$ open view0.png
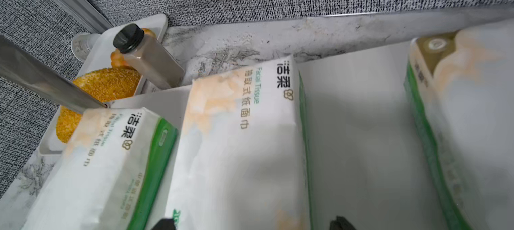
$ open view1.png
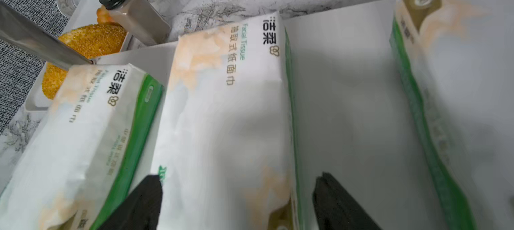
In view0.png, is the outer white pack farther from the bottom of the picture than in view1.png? No
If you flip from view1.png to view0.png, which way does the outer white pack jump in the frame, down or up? Down
